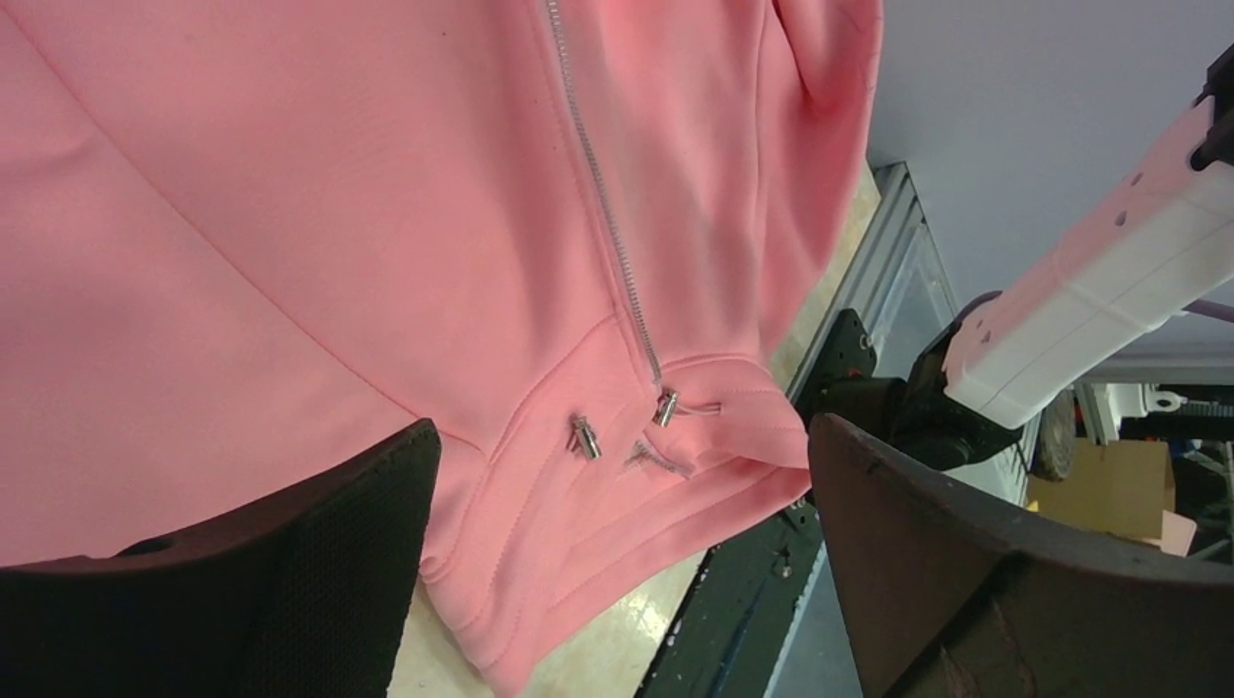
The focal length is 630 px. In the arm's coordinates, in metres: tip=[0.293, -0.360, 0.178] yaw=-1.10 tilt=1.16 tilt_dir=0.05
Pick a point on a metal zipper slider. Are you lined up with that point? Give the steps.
Metal zipper slider: at (665, 406)
Where the gripper would land, going straight down: (379, 426)
Gap right in the image ≈ 0.168 m
Gap up in the image ≈ 0.013 m
Image right, in the arm's axes = (cos(yaw), sin(yaw)) = (cos(-1.10), sin(-1.10)) = (0.454, -0.891)
Image up, in the arm's axes = (-sin(yaw), cos(yaw)) = (0.891, 0.454)
Move = gap right * image right + gap up * image up = 0.168 * (0.454, -0.891) + 0.013 * (0.891, 0.454) = (0.088, -0.144) m
Goal = tip + move = (0.293, -0.360) + (0.088, -0.144) = (0.381, -0.504) m
Length of the move = sqrt(0.088^2 + (-0.144)^2) = 0.169 m
Lined up (within 0.02 m)? 0.169 >= 0.02, so no
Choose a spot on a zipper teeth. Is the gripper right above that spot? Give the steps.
Zipper teeth: at (632, 298)
Where the gripper would land, going straight down: (379, 426)
Gap right in the image ≈ 0.117 m
Gap up in the image ≈ 0.066 m
Image right, in the arm's axes = (cos(yaw), sin(yaw)) = (cos(-1.10), sin(-1.10)) = (0.454, -0.891)
Image up, in the arm's axes = (-sin(yaw), cos(yaw)) = (0.891, 0.454)
Move = gap right * image right + gap up * image up = 0.117 * (0.454, -0.891) + 0.066 * (0.891, 0.454) = (0.112, -0.074) m
Goal = tip + move = (0.293, -0.360) + (0.112, -0.074) = (0.405, -0.434) m
Length of the move = sqrt(0.112^2 + (-0.074)^2) = 0.134 m
Lined up (within 0.02 m)? 0.134 >= 0.02, so no
